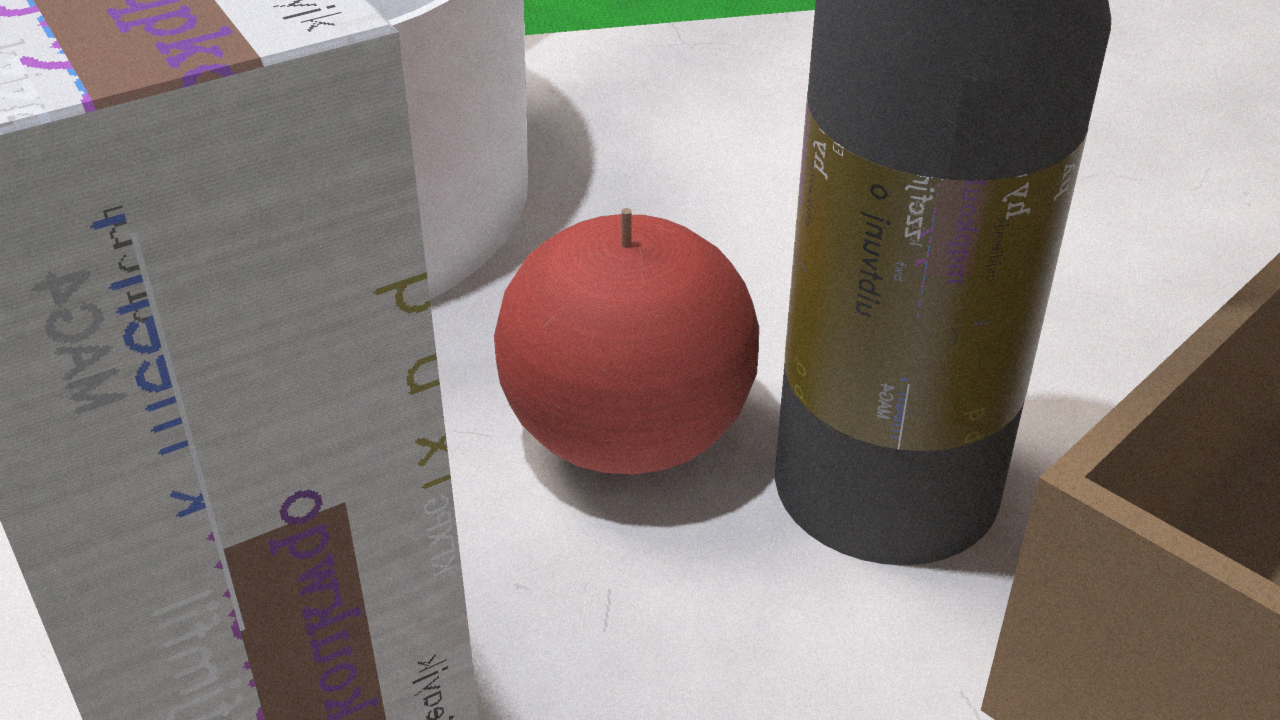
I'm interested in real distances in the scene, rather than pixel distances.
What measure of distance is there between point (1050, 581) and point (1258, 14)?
1.282ft

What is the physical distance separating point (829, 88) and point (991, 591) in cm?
13.7

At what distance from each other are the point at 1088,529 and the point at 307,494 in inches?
6.11

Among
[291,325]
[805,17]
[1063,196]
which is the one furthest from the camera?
[805,17]

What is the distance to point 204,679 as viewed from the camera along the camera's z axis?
0.211 m

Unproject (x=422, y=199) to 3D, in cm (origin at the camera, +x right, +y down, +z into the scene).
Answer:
(-6.4, -4.7, 42.3)

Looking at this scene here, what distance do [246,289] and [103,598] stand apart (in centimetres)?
4.9

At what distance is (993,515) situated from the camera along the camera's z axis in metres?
0.371

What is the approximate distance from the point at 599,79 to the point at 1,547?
0.281m

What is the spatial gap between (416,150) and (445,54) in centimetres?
2.9

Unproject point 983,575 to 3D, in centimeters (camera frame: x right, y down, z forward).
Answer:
(8.6, 5.4, 36.2)

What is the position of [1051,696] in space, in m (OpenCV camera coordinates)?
(0.088, 0.072, 0.311)

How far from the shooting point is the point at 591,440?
1.172ft

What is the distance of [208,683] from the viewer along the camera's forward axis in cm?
21.2

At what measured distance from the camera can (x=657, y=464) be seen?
0.367m

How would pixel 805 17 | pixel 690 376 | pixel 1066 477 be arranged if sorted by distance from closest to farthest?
pixel 1066 477
pixel 690 376
pixel 805 17

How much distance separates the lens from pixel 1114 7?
1.959 ft

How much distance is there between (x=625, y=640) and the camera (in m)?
0.346

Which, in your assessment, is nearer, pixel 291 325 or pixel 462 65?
pixel 291 325

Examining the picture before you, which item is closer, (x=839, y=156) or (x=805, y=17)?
(x=839, y=156)

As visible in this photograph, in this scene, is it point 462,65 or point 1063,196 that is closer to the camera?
point 1063,196

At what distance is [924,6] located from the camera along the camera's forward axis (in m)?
0.273

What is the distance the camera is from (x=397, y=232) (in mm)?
183
